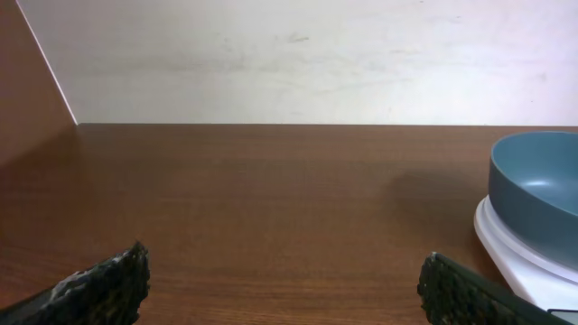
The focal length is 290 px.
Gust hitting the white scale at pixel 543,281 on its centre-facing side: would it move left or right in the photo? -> Right
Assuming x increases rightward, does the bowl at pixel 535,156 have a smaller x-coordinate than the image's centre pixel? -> No
